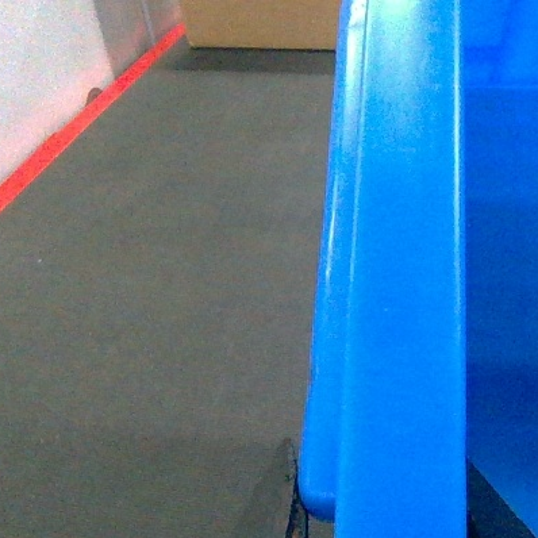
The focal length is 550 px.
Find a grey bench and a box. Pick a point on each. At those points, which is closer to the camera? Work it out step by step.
Grey bench: pixel (106, 325), depth: about 51.4 cm
Box: pixel (400, 338), depth: about 6.9 cm
Comparison: 6.9 < 51.4
Closer: box
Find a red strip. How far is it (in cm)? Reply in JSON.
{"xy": [23, 176], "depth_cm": 75.4}
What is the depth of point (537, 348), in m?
0.243
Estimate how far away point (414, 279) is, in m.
0.070
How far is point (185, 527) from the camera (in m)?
0.365
